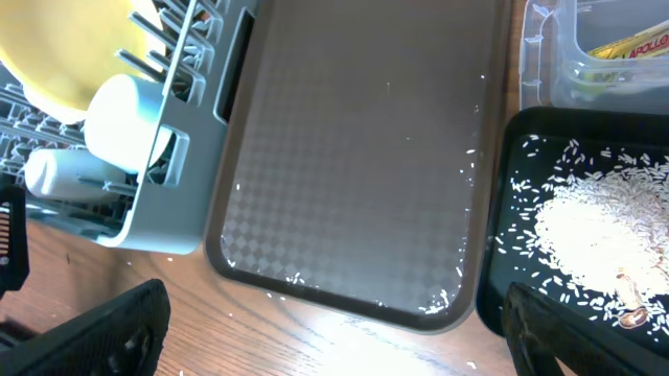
L/R of the black tray seen at x=523, y=261 w.r.t. gripper: right
jaw tips to the black tray seen at x=523, y=261 forward along the gripper's axis: 16.6 centimeters
